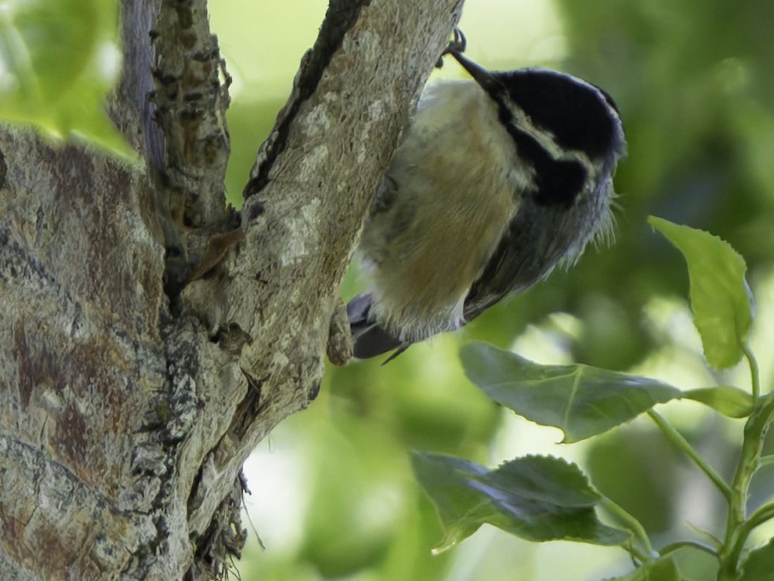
### How long is it, the green leaf near x=515, y=499?
approximately 4.6 cm

### Looking at the bird near x=482, y=200, how wide is it?
approximately 5.7 cm

### Sanity check: how long is the serrated leaf near x=562, y=392 really?
approximately 4.5 cm

### From the bird near x=482, y=200, how far is the serrated leaf near x=562, y=392?
approximately 10.4 cm

